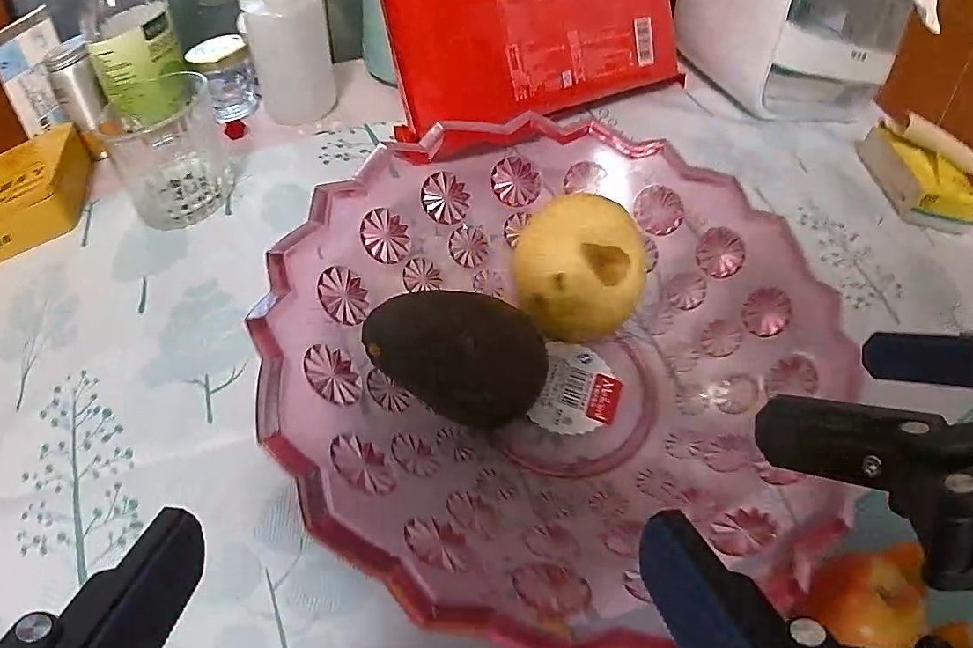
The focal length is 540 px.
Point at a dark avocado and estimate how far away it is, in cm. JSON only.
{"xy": [469, 357], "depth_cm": 21.4}
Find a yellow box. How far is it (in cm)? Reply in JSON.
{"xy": [24, 197], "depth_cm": 31.3}
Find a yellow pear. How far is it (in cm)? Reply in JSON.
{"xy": [577, 261], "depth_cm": 23.4}
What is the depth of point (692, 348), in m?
0.261
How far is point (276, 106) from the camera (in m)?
0.390
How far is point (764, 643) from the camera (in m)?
0.062
